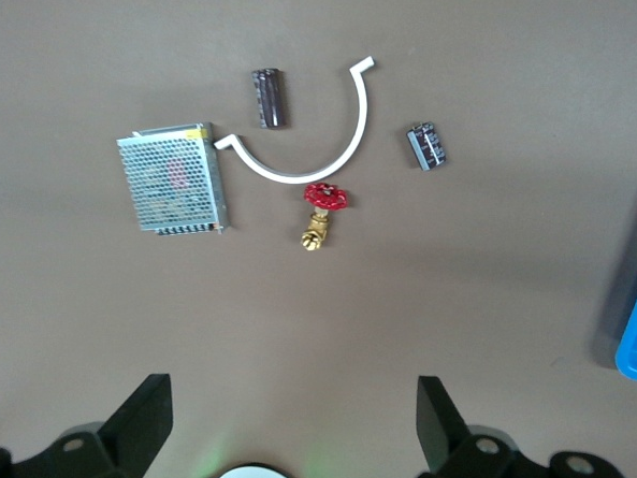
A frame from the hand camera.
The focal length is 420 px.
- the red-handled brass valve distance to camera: 48cm
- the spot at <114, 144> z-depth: 51cm
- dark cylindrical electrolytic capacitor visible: yes
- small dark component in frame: yes
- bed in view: no
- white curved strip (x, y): <347, 153>
